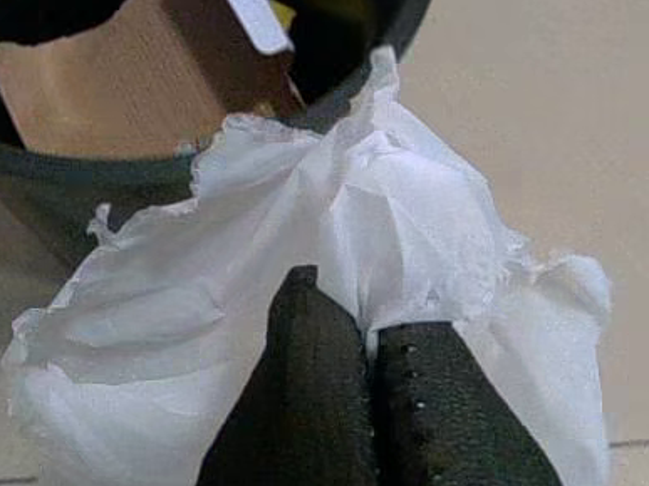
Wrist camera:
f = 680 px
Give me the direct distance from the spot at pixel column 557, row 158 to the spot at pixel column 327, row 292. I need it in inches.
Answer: Straight line: 19.7 inches.
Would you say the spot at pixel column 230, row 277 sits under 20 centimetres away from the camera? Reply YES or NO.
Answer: YES
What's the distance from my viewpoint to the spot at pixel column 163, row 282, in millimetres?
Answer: Somewhere near 125 millimetres.
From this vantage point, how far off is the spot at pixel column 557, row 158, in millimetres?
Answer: That's 544 millimetres.
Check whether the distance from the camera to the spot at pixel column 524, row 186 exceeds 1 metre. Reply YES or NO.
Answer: NO
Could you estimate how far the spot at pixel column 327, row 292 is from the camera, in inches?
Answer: Estimated at 3.3 inches.
